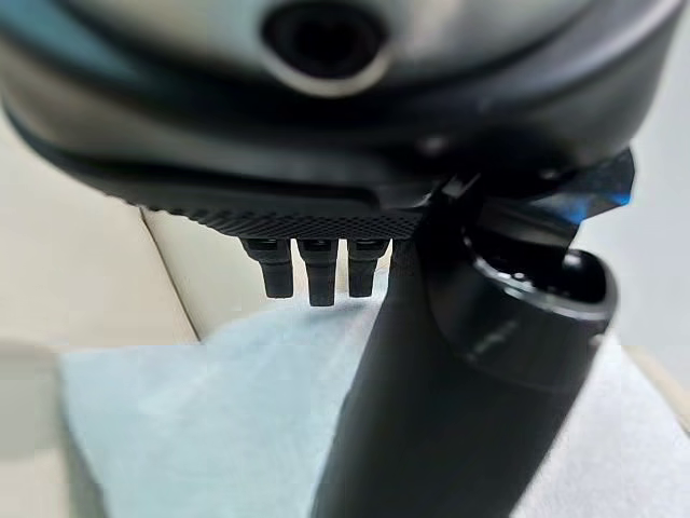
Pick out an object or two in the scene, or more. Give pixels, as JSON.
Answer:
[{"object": "cushion", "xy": [195, 420]}]

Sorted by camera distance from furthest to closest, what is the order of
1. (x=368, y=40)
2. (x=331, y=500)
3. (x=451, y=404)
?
(x=331, y=500), (x=451, y=404), (x=368, y=40)

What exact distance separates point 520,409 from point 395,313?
32 millimetres

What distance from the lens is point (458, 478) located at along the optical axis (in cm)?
7.8

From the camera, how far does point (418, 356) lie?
71 mm

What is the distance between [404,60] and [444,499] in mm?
94

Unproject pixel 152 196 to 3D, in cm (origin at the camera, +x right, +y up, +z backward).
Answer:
(-4.1, 1.5, -6.5)

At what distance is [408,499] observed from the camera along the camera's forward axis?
0.273ft

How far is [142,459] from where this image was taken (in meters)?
0.177

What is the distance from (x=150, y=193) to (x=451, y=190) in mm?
59

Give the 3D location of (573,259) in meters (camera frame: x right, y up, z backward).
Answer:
(0.044, 0.003, -0.068)

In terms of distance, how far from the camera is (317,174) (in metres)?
0.061

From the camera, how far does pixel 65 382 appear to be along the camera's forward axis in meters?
0.196

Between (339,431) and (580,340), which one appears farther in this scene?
(339,431)

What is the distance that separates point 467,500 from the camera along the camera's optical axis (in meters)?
0.079

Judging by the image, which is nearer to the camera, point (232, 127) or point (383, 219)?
point (232, 127)

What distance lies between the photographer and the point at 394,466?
0.269ft

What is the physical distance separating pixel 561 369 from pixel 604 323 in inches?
0.47
